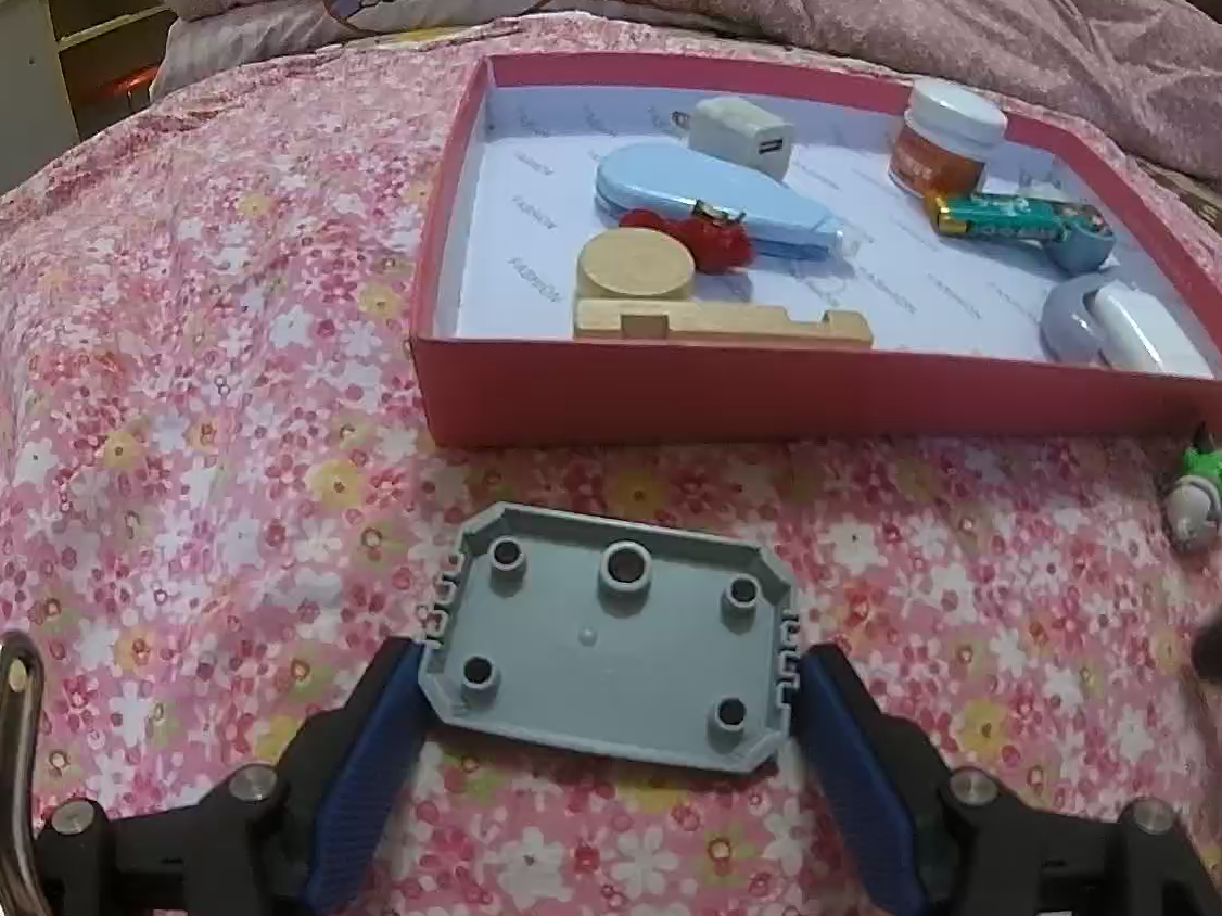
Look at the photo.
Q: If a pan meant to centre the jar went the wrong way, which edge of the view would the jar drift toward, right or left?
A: right
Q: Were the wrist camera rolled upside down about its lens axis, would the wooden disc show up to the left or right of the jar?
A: right
